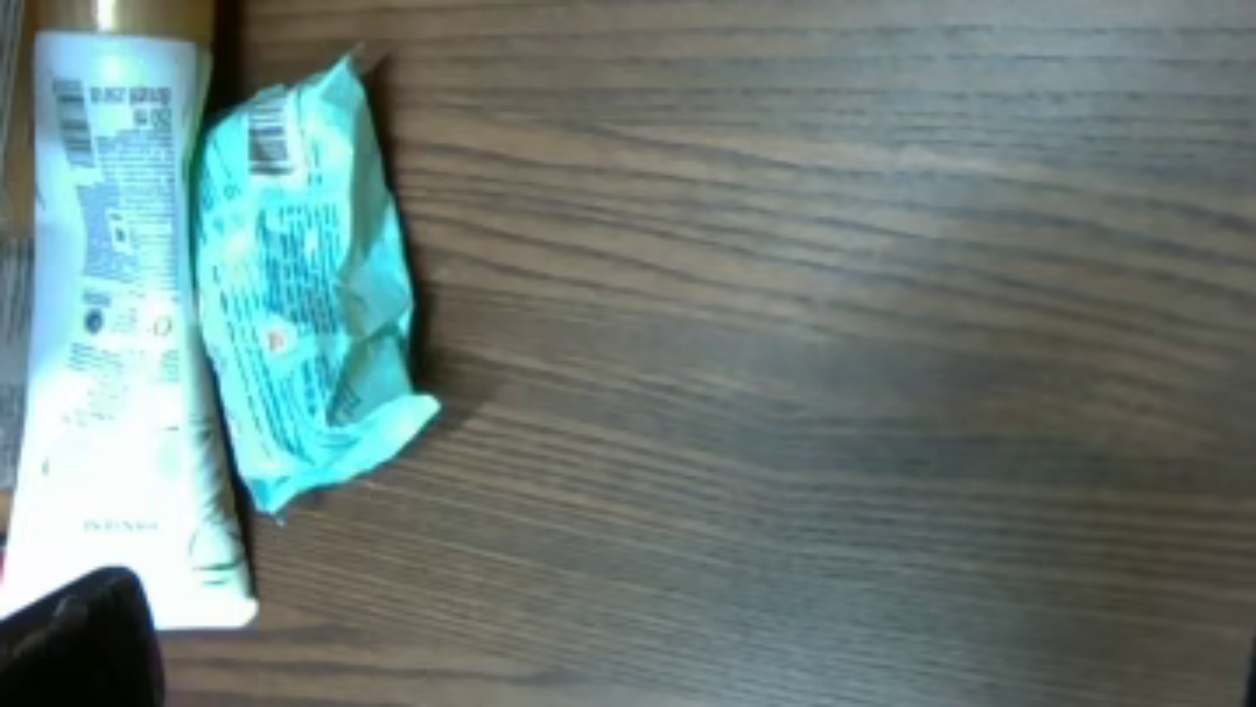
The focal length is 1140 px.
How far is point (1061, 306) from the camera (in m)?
0.300
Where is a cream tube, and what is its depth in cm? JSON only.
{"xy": [120, 484], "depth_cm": 34.0}
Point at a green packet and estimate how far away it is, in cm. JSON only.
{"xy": [299, 236], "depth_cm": 32.4}
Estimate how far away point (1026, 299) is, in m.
0.302
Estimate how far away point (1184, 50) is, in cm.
28.9
